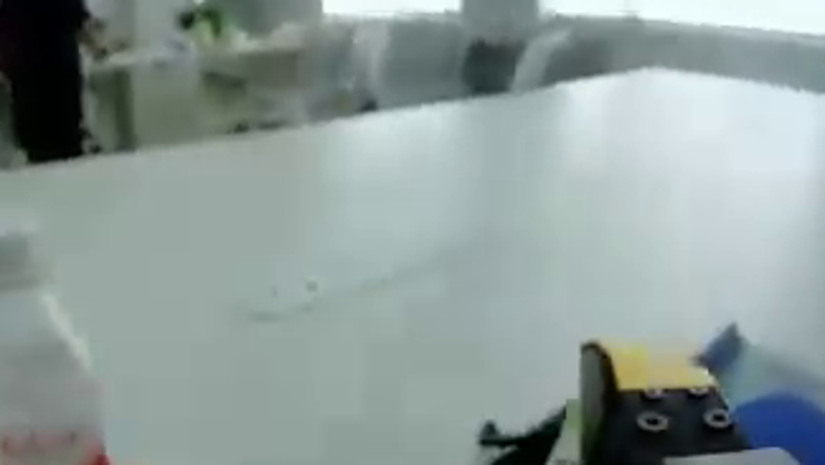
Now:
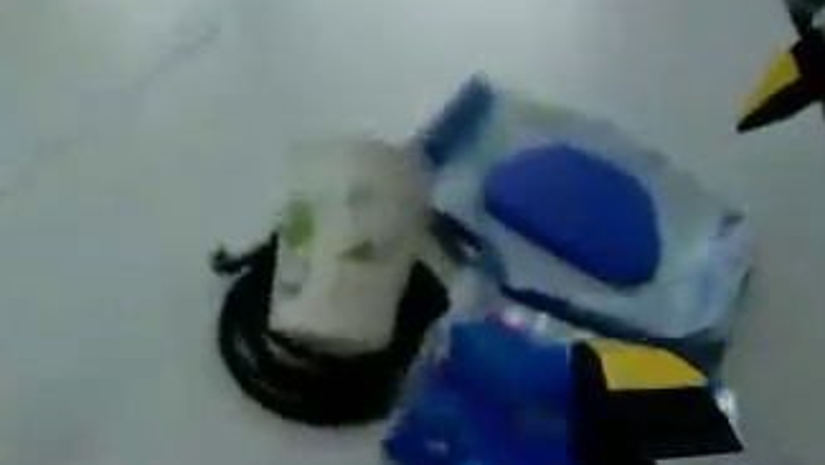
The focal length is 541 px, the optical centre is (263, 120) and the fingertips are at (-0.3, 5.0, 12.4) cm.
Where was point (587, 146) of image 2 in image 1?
[810, 397]
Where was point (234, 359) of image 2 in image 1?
out of view
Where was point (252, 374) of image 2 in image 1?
out of view
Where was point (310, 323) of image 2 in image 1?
out of view
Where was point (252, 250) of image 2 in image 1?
[526, 433]
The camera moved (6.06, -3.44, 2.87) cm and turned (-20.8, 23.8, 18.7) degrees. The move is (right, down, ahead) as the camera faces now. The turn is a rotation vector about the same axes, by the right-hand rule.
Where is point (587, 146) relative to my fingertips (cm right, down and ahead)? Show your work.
Same point in image 1: (810, 397)
Lens distortion: too large to triangulate
Depth by eye ≈ 28.2 cm
Right of the camera ≈ 19.4 cm
Down from the camera ≈ 1.6 cm
Offset = (right, down, depth) − fingertips = (19.4, 1.6, 28.2) − (-0.3, 5.0, 12.4) = (19.7, -3.4, 15.8) cm
Between the fingers? no
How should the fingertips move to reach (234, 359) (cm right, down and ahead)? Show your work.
Same point in image 1: out of view, so can't triangulate
Depth by eye ≈ 23.0 cm
Right of the camera ≈ -1.3 cm
Down from the camera ≈ 10.9 cm
Offset = (right, down, depth) − fingertips = (-1.3, 10.9, 23.0) − (-0.3, 5.0, 12.4) = (-1.0, 5.9, 10.6) cm
Between the fingers? no
